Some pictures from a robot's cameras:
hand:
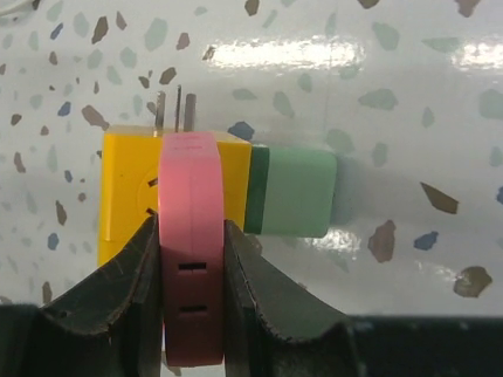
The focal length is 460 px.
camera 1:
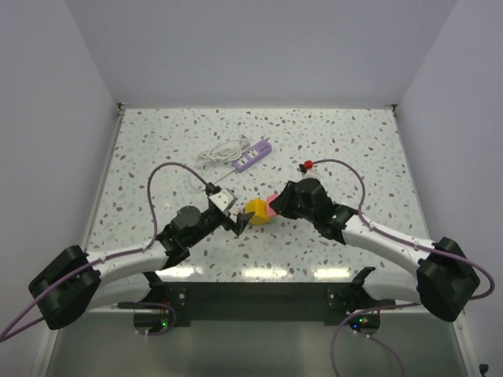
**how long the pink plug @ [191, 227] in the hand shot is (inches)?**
2.6 in

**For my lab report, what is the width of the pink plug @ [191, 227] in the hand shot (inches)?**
0.6 in

